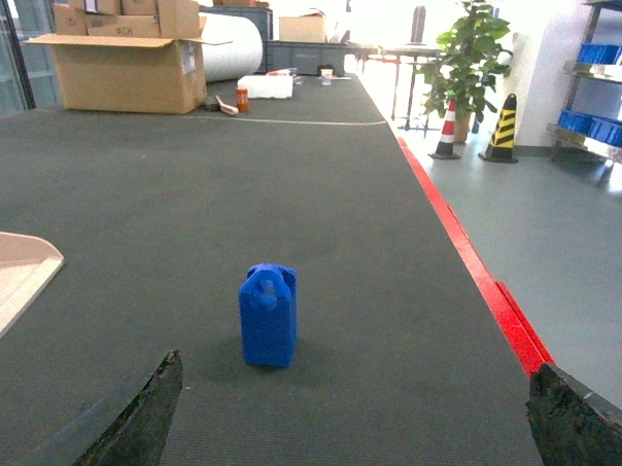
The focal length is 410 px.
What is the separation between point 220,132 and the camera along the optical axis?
1.250 m

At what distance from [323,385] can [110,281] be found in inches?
12.07

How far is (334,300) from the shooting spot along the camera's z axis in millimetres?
480

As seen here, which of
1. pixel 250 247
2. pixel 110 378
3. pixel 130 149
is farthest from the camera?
pixel 130 149

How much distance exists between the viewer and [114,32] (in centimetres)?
137.9

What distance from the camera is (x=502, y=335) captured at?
43.1 centimetres

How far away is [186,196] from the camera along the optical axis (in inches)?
30.61

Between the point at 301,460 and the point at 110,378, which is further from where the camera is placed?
the point at 110,378

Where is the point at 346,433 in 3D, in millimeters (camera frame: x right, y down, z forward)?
(28, 156, 316)

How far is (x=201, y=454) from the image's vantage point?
0.977 ft

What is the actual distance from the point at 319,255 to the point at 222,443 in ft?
1.034

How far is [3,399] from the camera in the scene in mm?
339

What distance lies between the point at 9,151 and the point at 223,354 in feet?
3.118

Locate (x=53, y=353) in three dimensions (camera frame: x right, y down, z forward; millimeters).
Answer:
(-247, 116, 391)

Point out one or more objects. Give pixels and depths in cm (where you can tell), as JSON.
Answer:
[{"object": "potted plant", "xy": [473, 50]}, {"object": "red strip", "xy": [469, 267], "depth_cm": 56.4}]

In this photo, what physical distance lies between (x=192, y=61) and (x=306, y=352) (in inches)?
55.23

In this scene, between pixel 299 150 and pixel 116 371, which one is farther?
pixel 299 150

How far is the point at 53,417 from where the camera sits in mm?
324
